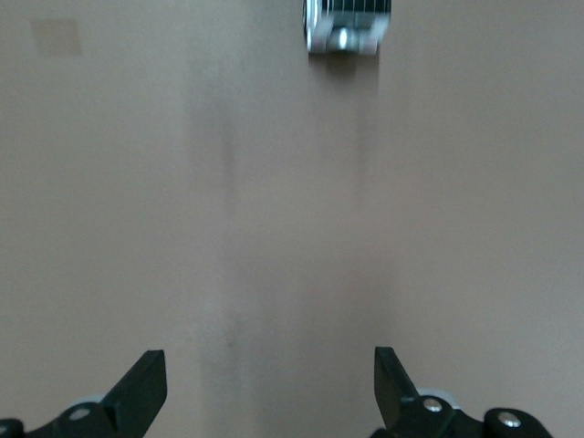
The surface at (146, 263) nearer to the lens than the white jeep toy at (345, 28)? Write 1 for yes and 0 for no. 0
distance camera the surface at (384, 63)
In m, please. 0.262
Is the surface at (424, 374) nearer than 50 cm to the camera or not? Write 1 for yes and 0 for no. 1
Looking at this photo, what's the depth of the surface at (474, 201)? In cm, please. 28.4
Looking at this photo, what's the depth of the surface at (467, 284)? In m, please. 0.294
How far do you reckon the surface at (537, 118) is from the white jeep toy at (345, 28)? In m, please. 0.176
